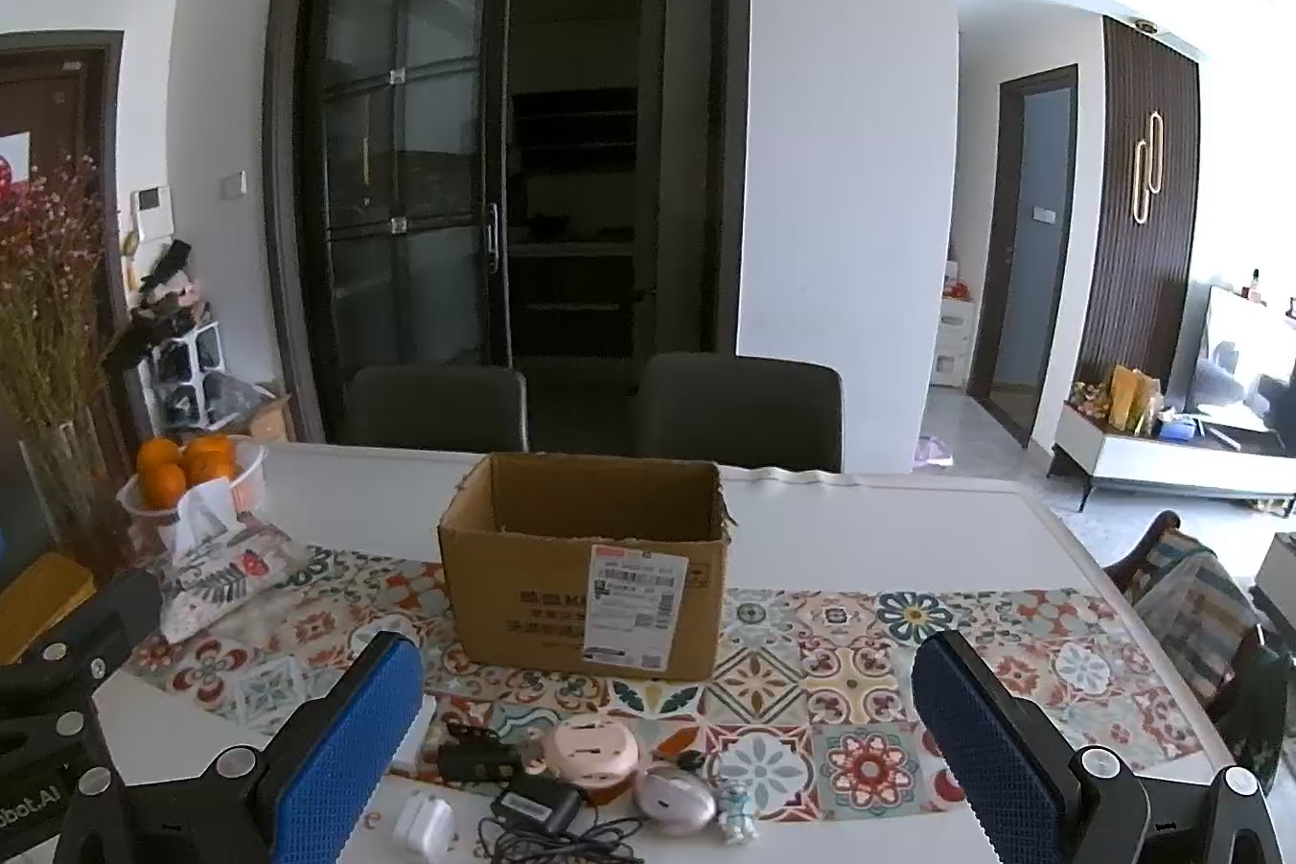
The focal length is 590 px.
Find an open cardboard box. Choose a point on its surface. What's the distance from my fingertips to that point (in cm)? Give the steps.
Where the fingertips would meet: pixel (672, 629), depth ≈ 12.9 cm
Open cardboard box: pixel (585, 570), depth ≈ 45.7 cm
Ahead = object depth − fingertip depth = 45.7 − 12.9 = 32.8 cm
Right of the fingertips ≈ -6.6 cm
Down from the fingertips ≈ 4.5 cm
Total distance = √(ahead² + right² + down²) = √(32.8² + (-6.6)² + 4.5²) = 33.8 cm
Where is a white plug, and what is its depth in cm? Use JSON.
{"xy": [422, 828], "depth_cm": 31.9}
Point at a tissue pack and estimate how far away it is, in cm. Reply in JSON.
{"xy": [219, 570], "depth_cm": 52.7}
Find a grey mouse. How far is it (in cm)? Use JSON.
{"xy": [676, 800], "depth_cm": 37.3}
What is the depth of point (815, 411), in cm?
104.2
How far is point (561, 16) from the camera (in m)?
2.702
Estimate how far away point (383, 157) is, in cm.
158.1
